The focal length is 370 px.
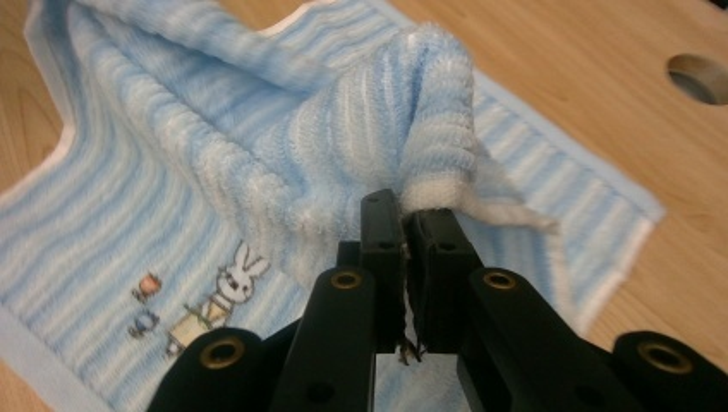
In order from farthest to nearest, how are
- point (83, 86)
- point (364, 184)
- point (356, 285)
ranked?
point (83, 86) → point (364, 184) → point (356, 285)

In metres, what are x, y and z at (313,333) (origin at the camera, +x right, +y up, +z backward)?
(-0.008, -0.020, -0.058)

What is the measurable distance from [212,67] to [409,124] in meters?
0.127

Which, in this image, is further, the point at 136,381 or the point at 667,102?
the point at 667,102

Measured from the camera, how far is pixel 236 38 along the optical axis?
0.190 m

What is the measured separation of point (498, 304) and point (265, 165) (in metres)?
0.136

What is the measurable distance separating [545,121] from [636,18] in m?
0.146

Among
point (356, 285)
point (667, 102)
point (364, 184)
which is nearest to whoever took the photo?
point (356, 285)

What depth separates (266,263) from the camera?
186mm

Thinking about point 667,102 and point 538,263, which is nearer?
point 538,263

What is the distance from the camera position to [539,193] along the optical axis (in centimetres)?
21.5

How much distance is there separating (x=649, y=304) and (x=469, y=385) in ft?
0.569

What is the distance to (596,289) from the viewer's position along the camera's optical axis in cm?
19.1

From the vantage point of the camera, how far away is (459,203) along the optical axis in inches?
4.17

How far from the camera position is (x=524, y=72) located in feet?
0.843

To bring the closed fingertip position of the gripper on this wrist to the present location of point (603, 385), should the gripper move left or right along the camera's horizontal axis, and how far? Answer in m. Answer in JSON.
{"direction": "right", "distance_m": 0.022}

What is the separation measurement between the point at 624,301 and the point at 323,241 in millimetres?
157

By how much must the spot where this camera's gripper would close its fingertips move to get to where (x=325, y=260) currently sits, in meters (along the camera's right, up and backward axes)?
(-0.025, -0.015, -0.052)

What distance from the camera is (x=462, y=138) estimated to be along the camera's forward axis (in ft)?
0.374

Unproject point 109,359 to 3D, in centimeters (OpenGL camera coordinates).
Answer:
(-11.1, -6.7, -16.2)

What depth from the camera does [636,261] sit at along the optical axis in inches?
7.85

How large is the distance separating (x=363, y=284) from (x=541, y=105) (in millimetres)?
225

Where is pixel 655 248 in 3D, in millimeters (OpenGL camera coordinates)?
(161, -23, -204)

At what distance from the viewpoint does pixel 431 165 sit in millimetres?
110

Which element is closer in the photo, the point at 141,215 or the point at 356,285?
the point at 356,285

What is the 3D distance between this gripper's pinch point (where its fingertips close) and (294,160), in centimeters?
7.5

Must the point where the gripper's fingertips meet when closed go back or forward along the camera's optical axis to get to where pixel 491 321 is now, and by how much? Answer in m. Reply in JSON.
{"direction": "back", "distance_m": 0.052}
